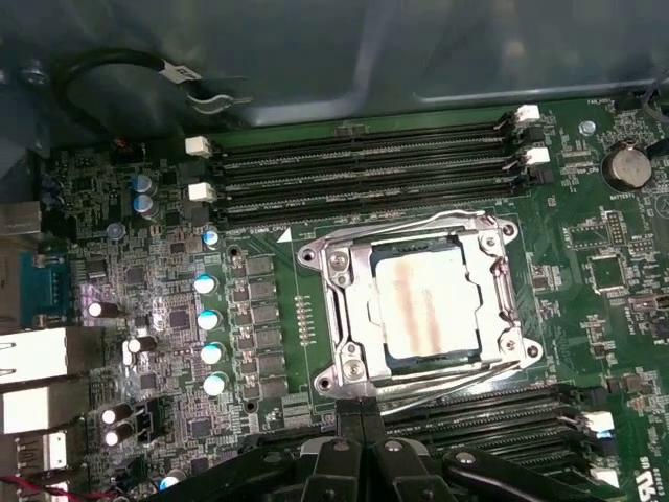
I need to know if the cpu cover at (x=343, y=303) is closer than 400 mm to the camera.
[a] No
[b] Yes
[b]
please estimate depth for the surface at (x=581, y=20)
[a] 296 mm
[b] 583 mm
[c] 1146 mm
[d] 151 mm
[d]
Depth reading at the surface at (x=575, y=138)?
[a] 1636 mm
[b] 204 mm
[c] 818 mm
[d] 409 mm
[b]
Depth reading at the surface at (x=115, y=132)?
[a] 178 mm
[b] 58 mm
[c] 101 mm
[a]
